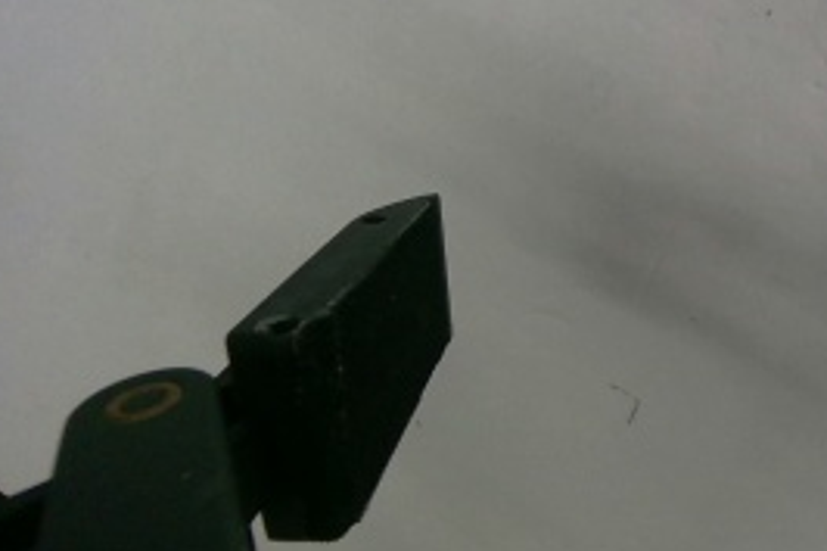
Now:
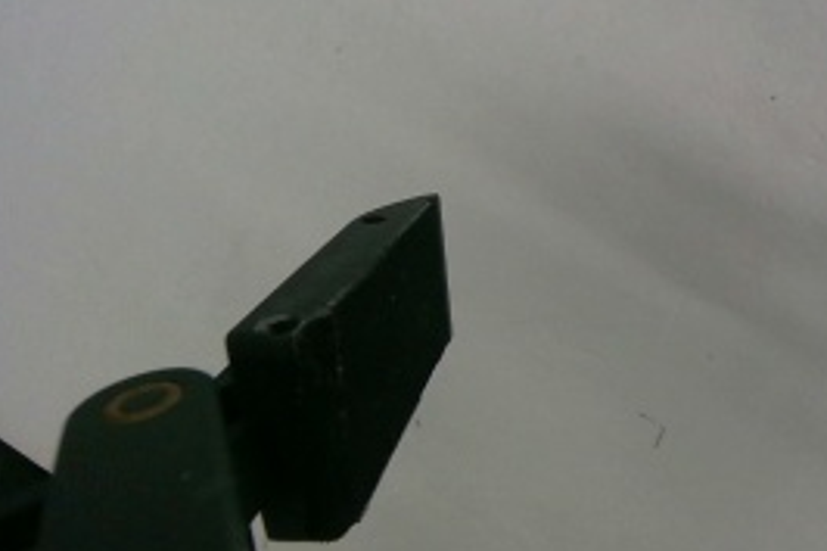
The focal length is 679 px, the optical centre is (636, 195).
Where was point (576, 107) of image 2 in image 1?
[535, 25]
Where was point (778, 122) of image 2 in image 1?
[776, 41]
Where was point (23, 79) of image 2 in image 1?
out of view
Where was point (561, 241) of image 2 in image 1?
[519, 185]
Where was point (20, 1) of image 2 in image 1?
out of view
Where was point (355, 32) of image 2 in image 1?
out of view
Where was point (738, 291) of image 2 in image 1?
[727, 242]
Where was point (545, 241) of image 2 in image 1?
[501, 185]
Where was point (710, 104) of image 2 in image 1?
[695, 19]
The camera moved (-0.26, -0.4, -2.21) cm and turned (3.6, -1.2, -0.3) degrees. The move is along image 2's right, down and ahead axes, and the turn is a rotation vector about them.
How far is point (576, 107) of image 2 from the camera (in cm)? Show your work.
Match in image 1: (535, 25)
Lens distortion: small
Without the rotation = (535, 25) rotated by (-3.6, 1.2, 0.3) degrees = (552, 70)
Disparity in y = 70 − 107 = -37 px
Pixels from centre = 70 − 195 = -125 px
Depth = (focal length × move down − pixels from centre × move ahead) ÷ disparity = (679 × (-0.4) − (-125) × (-2.21)) ÷ (-37) = (-271.6 − 276.25) ÷ (-37) = -547.85 ÷ (-37) = 14.8 cm
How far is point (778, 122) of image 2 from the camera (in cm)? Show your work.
Match in image 1: (776, 41)
Lens distortion: small
Without the rotation = (776, 41) rotated by (-3.6, 1.2, 0.3) degrees = (790, 85)
Disparity in y = 85 − 122 = -37 px
Pixels from centre = 85 − 195 = -110 px
Depth = (focal length × move down − pixels from centre × move ahead) ÷ disparity = (679 × (-0.4) − (-110) × (-2.21)) ÷ (-37) = (-271.6 − 243.1) ÷ (-37) = -514.7 ÷ (-37) = 13.9 cm
